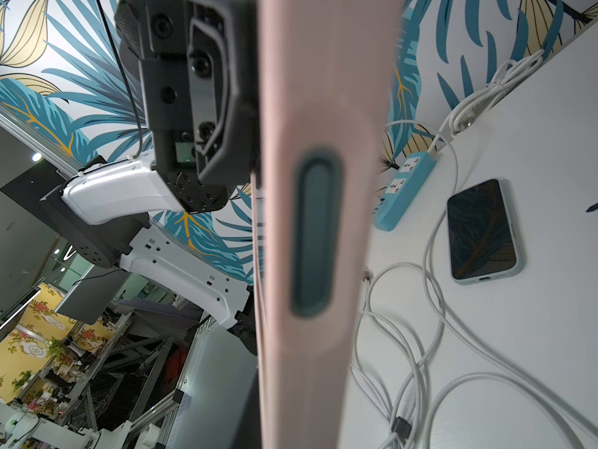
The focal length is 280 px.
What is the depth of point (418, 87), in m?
0.564
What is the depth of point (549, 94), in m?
0.414
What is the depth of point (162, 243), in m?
0.421
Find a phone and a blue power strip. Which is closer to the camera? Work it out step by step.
Phone: at (485, 257), depth ≈ 33.4 cm
Blue power strip: at (414, 170), depth ≈ 51.9 cm
Compare the depths: 33.4 < 51.9
Answer: phone
